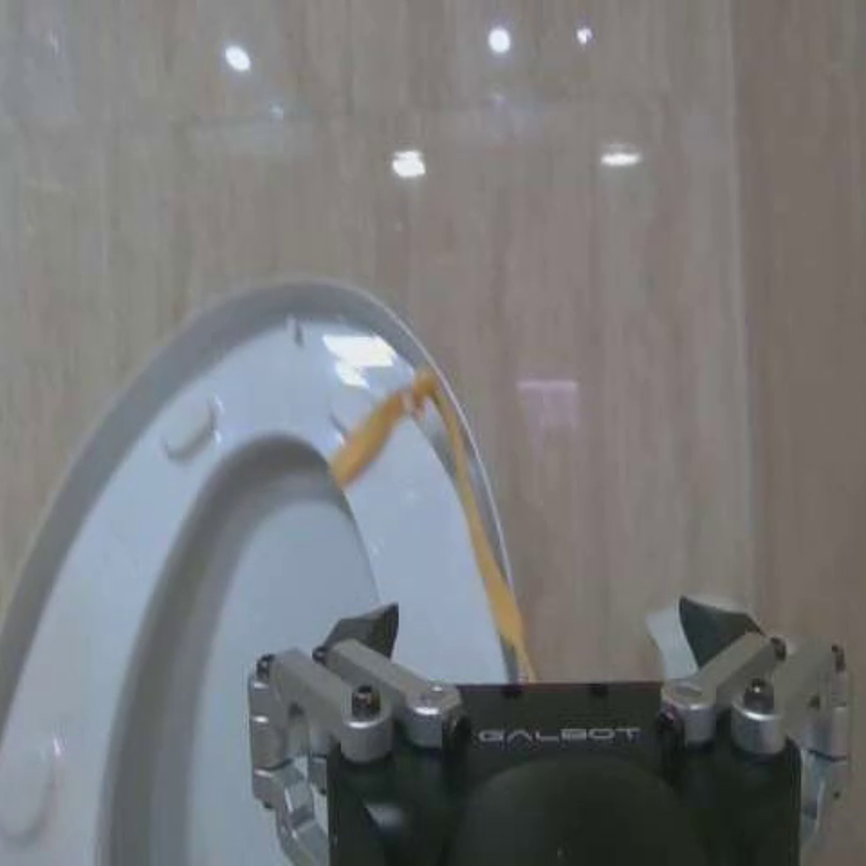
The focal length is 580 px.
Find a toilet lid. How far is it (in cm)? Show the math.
Pixel: (199, 549)
Edge pixels: (22, 573), (477, 573)
Size in pixels = 477 - 22 = 455 px
True size ≈ 34.5 cm
Distance = focal length × true size / size in pixels = 580 × 34.5 / 455 = 44.0 cm
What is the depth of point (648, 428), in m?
0.73
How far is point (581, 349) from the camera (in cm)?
73.7
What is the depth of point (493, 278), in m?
0.74
